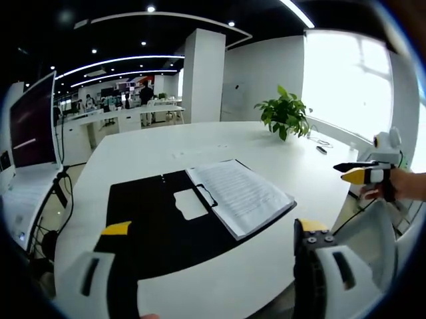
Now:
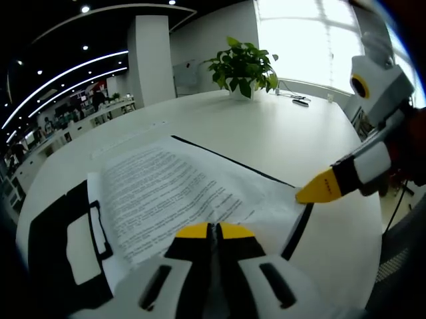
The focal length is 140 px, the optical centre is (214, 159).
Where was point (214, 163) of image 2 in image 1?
[261, 181]
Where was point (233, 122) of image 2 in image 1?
[271, 159]
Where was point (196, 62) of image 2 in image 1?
[244, 85]
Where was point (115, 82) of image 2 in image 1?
[162, 81]
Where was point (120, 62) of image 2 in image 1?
[171, 64]
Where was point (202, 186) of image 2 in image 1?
[256, 188]
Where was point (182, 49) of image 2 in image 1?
[234, 69]
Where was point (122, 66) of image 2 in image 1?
[173, 69]
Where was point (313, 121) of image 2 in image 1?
[322, 168]
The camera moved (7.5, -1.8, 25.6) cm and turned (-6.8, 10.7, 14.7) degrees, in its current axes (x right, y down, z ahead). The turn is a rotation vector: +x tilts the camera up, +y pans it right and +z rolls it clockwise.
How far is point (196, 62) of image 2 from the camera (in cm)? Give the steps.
Match in image 1: (244, 85)
Lens distortion: too large to triangulate
Estimated depth ≈ 260.7 cm
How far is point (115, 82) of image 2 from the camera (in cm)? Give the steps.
Match in image 1: (162, 81)
Lens distortion: too large to triangulate
Estimated depth ≈ 448.6 cm
